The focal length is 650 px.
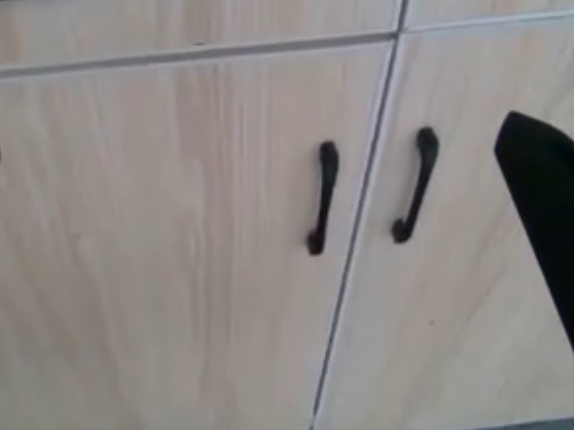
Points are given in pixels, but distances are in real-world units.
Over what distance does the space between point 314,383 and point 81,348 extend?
316 mm

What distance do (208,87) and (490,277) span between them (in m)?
0.415

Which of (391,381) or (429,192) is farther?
(391,381)

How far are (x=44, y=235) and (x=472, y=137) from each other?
13.23 inches

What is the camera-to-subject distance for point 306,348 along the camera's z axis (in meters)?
0.755

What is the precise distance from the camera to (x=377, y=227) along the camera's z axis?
57.4cm

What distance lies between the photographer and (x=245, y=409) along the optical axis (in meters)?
0.886

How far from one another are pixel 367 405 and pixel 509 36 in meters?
0.634

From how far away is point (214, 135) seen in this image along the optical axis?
43.5 centimetres

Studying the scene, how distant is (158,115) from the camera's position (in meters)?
0.410

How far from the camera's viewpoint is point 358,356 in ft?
2.620

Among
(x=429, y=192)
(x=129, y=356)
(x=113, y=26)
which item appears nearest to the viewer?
(x=113, y=26)

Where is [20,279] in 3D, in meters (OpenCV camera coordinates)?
(-0.230, 0.056, 0.539)

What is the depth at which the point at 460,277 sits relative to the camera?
682mm

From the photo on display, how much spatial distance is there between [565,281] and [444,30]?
0.325 meters

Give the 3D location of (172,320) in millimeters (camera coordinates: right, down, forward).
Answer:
(-116, 105, 646)

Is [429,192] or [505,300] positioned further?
[505,300]

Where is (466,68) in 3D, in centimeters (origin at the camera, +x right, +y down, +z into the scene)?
(11.7, -9.8, 43.8)

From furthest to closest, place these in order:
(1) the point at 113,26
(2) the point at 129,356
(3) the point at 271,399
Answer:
(3) the point at 271,399 → (2) the point at 129,356 → (1) the point at 113,26

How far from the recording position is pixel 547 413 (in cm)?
110.0

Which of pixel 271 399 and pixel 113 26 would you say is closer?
pixel 113 26

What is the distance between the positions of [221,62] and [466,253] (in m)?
0.355

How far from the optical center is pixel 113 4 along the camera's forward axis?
333 mm
